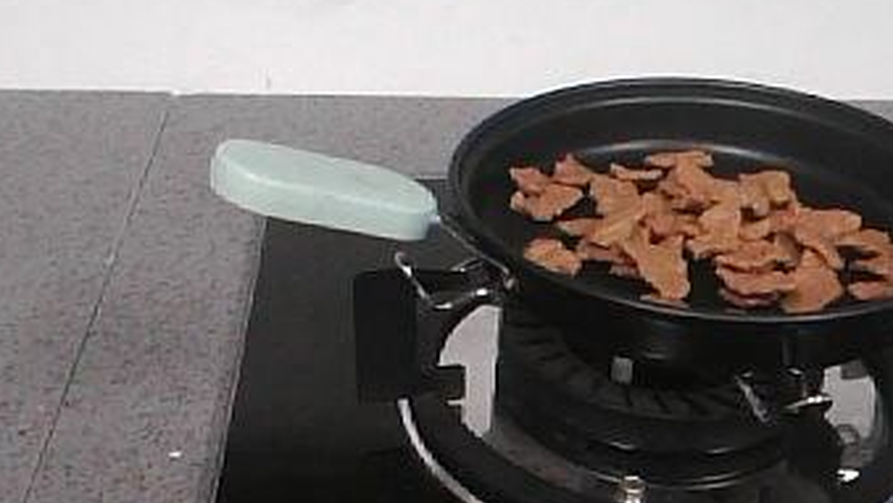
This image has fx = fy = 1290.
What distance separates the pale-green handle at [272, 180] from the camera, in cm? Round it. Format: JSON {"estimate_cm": 34}
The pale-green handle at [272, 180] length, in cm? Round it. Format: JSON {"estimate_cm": 6}
